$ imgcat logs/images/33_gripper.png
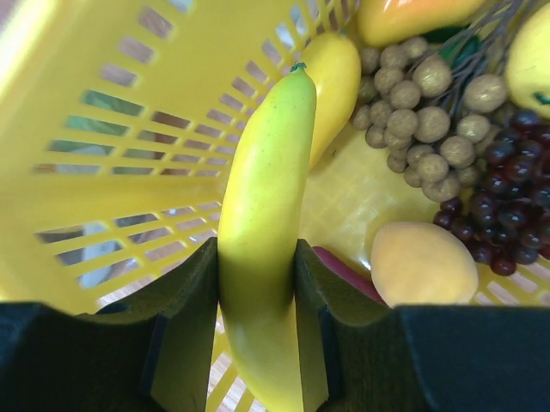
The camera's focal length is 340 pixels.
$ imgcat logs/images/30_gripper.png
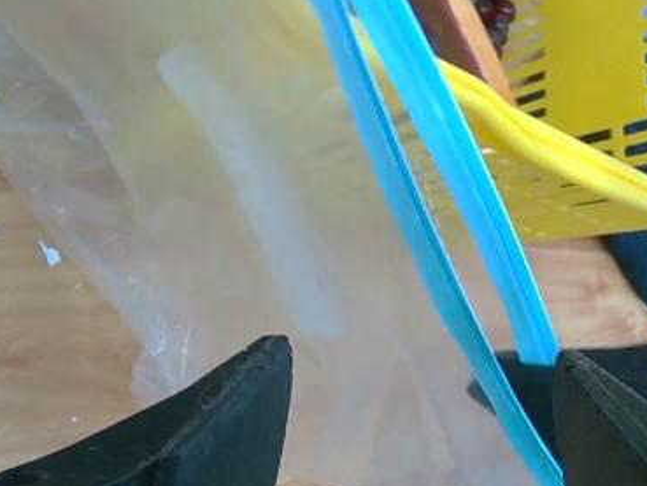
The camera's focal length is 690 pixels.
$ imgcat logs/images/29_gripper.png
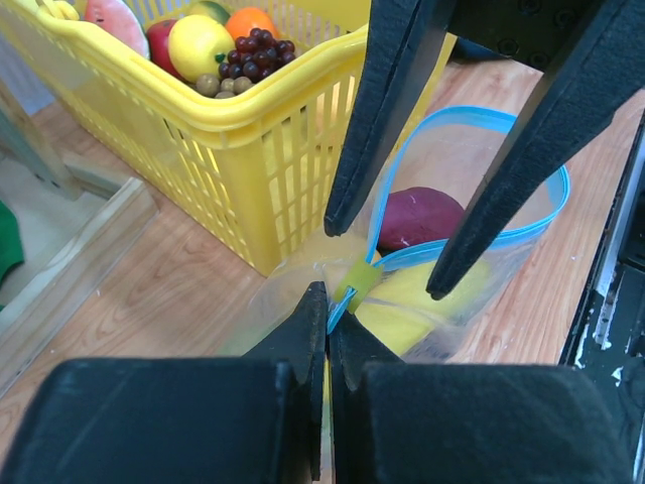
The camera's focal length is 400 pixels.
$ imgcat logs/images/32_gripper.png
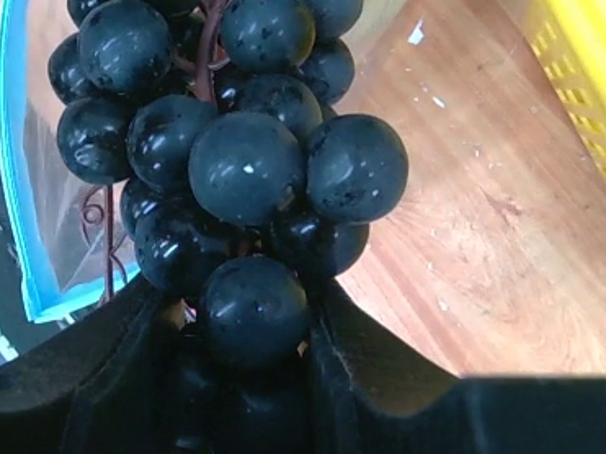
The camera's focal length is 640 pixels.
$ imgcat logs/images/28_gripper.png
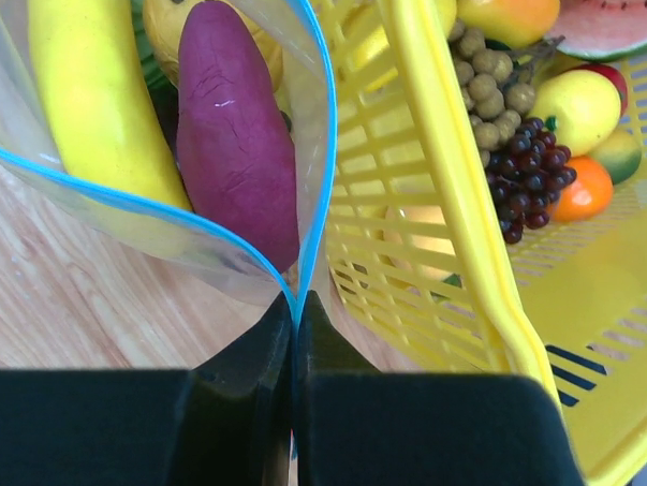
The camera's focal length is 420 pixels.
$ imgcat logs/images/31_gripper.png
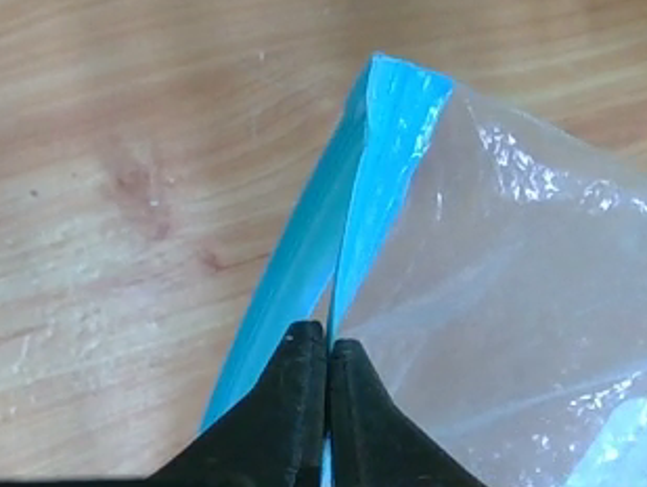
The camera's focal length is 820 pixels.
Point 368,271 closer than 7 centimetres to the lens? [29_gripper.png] no
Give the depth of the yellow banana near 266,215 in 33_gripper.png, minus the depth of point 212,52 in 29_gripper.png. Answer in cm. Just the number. -35.5
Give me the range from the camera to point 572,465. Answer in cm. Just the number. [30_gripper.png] 12.5
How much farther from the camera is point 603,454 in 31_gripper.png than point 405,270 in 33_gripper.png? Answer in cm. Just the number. 4.0
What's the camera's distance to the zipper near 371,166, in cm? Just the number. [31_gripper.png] 13.7
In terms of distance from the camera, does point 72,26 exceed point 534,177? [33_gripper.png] no
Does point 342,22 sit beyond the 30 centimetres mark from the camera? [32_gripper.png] no
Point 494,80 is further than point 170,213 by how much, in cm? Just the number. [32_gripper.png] 25.8
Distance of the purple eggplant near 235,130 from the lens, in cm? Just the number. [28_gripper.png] 13.7
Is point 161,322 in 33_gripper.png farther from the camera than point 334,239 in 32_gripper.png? no
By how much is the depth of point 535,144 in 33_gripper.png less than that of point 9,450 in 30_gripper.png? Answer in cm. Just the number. 12.8
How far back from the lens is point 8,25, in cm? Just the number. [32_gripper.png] 17.8
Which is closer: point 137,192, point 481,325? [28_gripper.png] point 137,192
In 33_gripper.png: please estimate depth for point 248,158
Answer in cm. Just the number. 11.4
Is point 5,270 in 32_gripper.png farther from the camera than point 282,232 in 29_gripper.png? yes
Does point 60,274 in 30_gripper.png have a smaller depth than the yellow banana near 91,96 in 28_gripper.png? no
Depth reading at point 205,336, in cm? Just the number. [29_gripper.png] 37.0
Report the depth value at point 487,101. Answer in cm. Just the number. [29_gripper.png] 56.8
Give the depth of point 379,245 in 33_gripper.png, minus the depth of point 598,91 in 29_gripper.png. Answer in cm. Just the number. 20.9
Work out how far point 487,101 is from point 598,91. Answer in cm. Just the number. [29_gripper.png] 56.0
